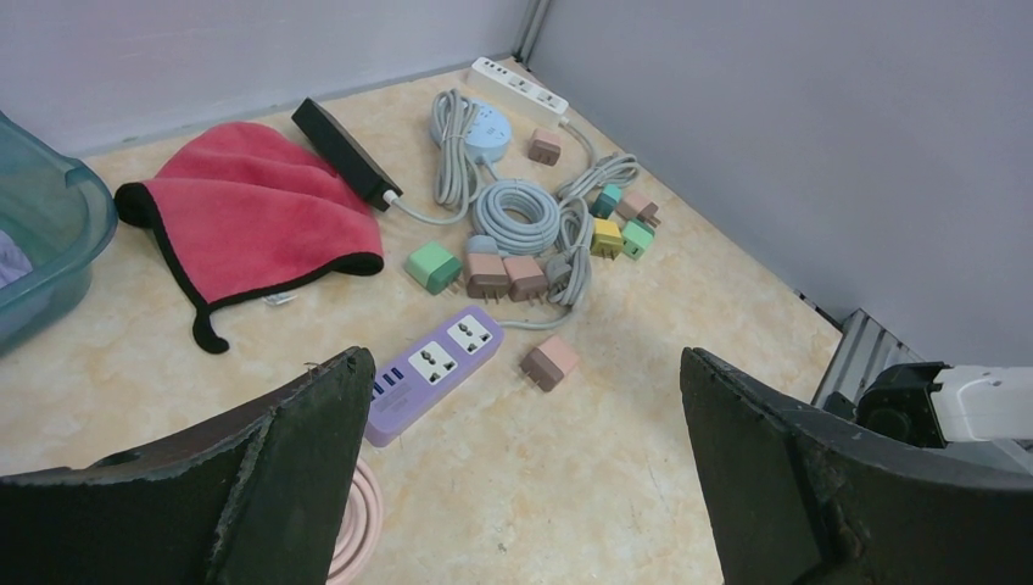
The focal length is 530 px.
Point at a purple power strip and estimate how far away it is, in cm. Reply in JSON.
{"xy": [446, 356], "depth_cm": 47.8}
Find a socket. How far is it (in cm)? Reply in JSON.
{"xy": [511, 90], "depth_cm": 80.6}
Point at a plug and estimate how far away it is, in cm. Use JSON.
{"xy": [549, 362], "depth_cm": 52.0}
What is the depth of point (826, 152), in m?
0.746
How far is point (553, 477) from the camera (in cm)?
47.7
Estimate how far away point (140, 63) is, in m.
0.520
